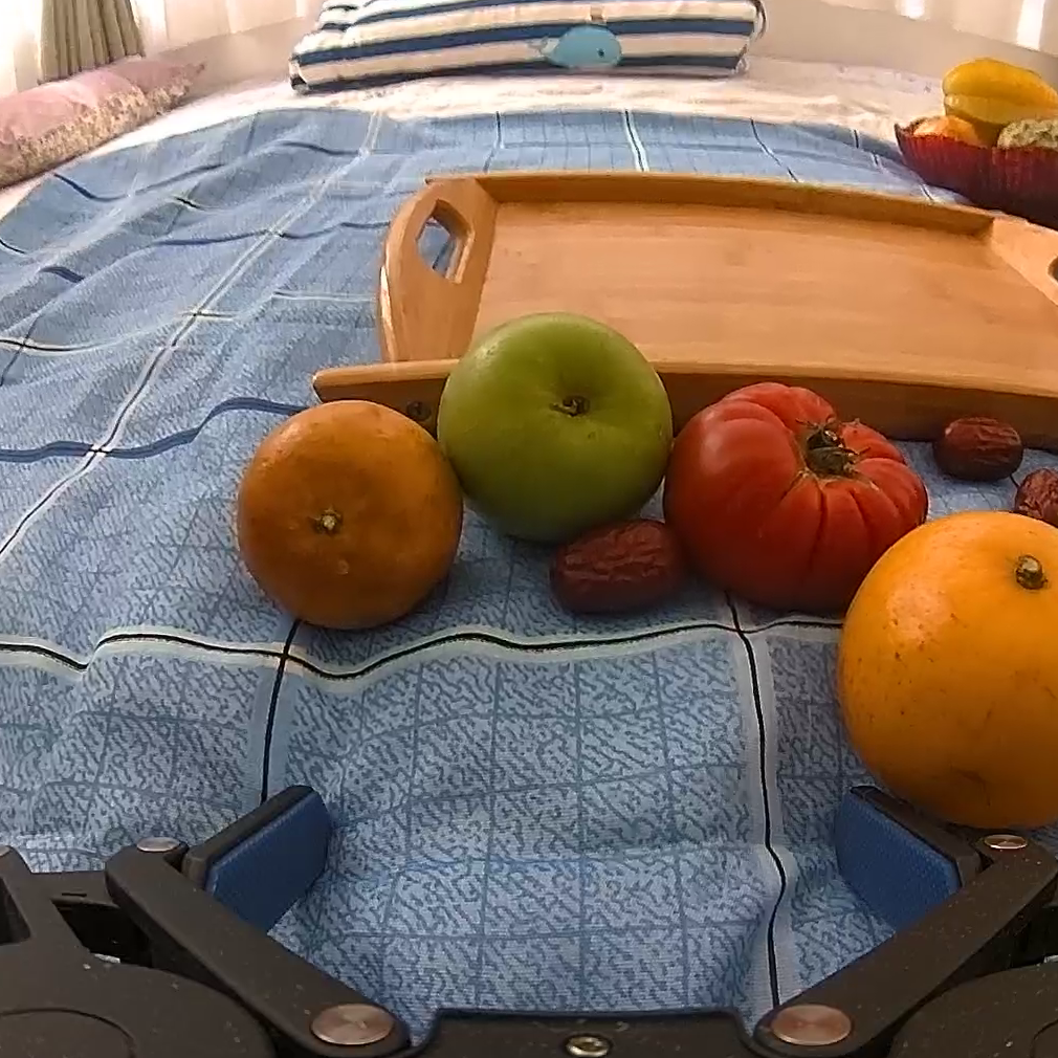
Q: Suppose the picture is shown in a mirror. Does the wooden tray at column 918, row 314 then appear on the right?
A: no
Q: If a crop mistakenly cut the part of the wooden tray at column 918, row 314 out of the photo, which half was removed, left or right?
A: right
